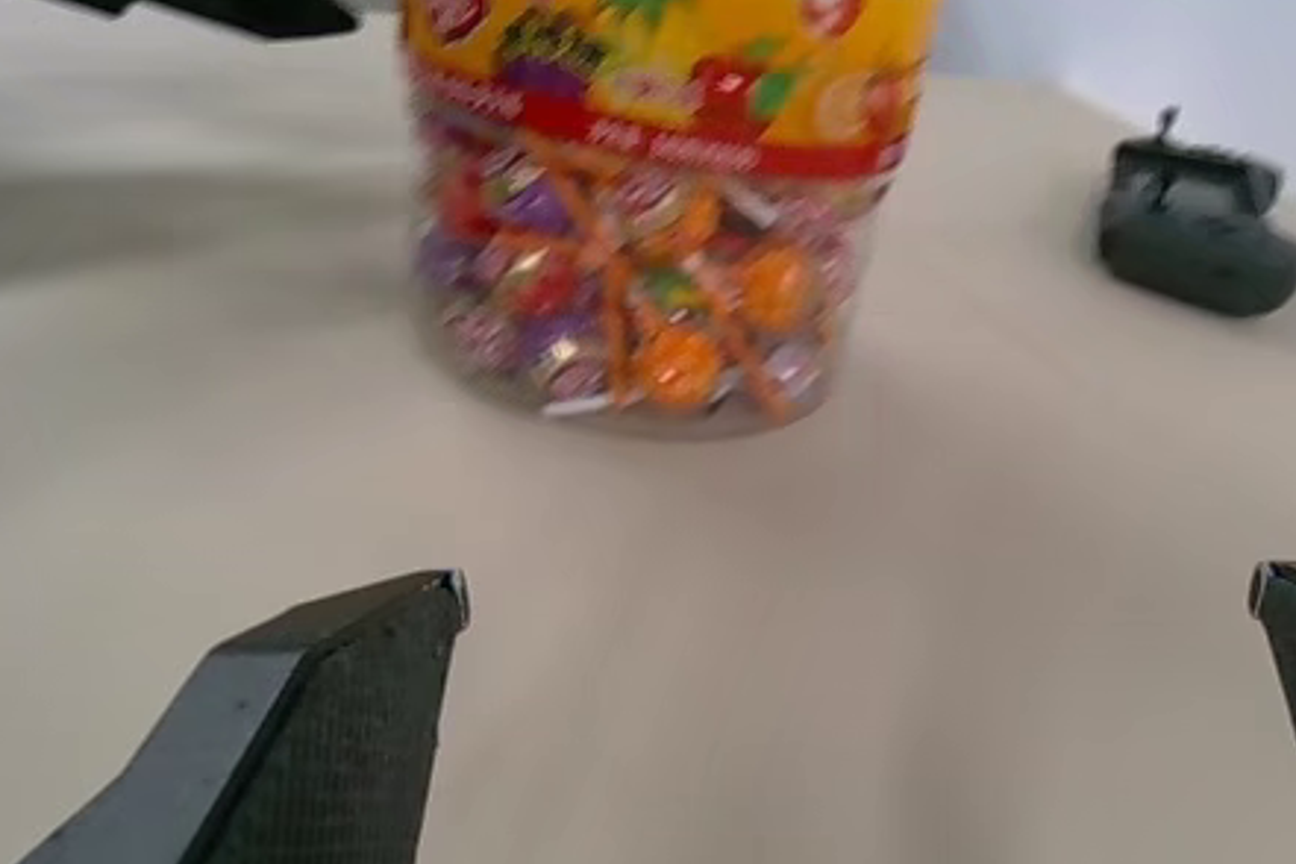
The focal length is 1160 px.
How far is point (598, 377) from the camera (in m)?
0.33
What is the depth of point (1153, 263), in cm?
54.3
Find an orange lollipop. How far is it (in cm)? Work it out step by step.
Position in the image: (677, 365)
Opposite edges: (639, 368), (721, 368)
Size in pixels = 721 - 639 = 82 px
True size: about 2.3 cm
Distance = focal length * true size / size in pixels = 1160 * 2.3 / 82 = 32.5 cm
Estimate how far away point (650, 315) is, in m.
0.32
